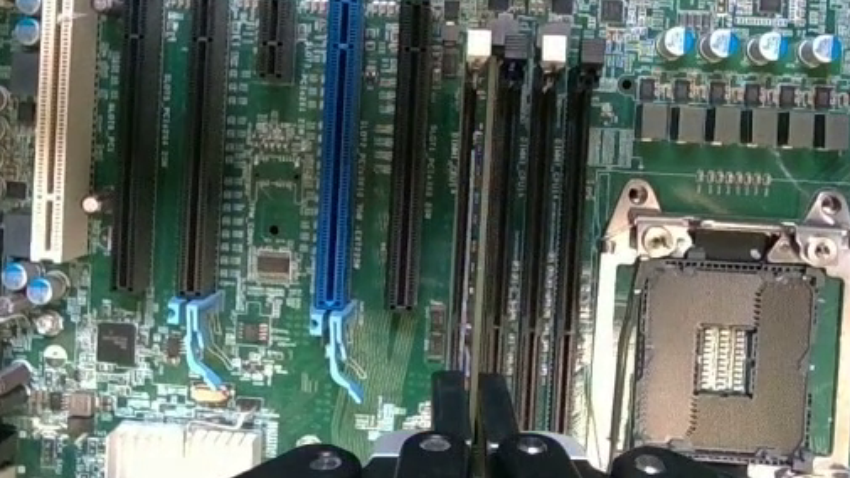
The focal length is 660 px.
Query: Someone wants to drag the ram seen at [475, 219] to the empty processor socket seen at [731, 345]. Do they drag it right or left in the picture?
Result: right
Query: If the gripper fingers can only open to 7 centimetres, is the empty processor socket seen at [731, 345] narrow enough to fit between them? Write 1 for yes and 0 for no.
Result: 1
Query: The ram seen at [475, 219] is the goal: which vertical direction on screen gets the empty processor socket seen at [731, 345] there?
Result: up
